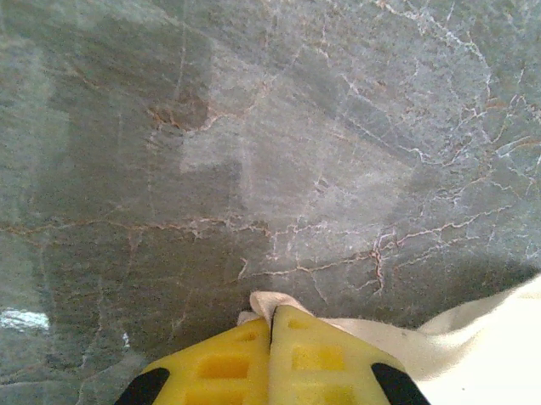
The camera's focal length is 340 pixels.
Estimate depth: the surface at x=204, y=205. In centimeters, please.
About 8.0cm from the camera.
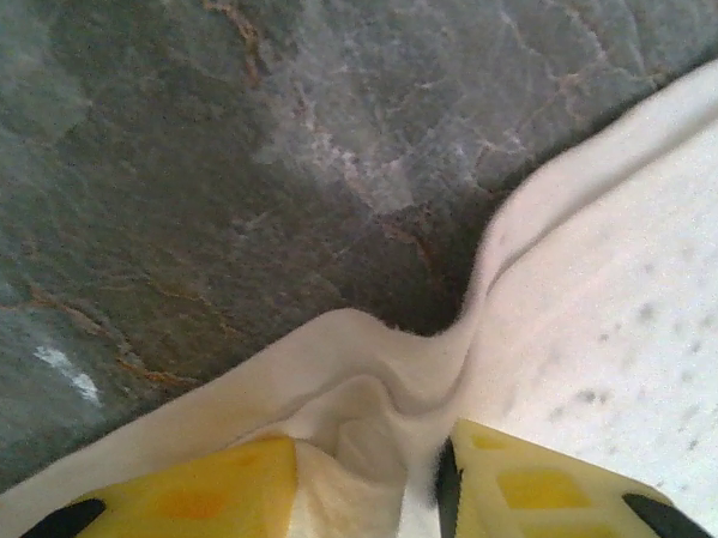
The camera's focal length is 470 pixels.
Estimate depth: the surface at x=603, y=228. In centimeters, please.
About 9.3cm from the camera.
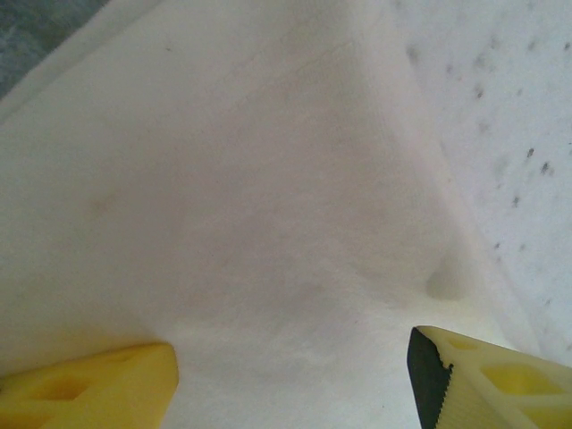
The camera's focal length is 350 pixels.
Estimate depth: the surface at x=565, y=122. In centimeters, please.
About 11.3cm from the camera.
